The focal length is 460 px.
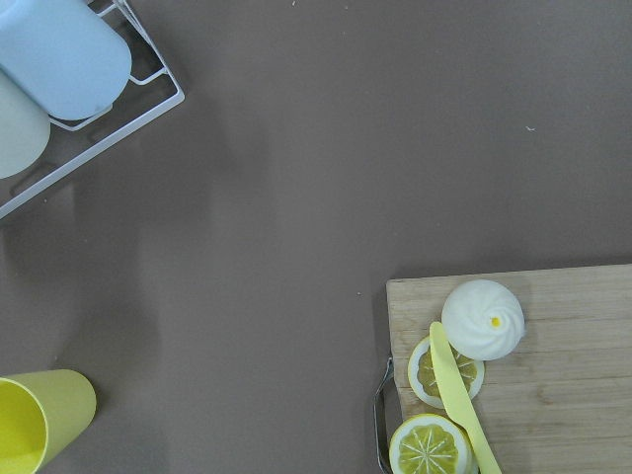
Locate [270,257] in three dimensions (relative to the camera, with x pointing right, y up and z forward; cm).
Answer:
(-3.9, -1.5, 39.0)

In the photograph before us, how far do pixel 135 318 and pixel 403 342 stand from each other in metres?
0.23

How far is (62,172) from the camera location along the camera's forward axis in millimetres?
404

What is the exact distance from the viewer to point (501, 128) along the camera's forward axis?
0.39 meters

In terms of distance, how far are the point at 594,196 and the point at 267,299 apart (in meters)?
0.28

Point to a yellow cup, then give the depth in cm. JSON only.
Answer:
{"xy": [35, 430], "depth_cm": 37.2}

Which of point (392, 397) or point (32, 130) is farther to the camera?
point (392, 397)

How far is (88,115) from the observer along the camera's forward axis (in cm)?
32.1

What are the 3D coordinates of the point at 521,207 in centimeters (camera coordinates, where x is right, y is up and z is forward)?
(17.1, 2.6, 38.2)

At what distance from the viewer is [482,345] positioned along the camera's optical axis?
325mm

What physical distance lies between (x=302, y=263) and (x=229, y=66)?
18.6 cm

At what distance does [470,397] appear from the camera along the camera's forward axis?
0.35 meters

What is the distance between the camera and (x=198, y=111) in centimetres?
40.5

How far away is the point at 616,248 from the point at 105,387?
44.1 cm

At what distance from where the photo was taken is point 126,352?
0.39 meters

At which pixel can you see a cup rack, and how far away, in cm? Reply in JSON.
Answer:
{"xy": [146, 118], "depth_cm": 40.4}

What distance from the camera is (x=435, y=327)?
35.3 centimetres

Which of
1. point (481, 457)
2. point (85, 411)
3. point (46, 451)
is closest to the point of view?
point (46, 451)

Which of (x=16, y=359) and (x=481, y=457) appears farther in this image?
(x=16, y=359)
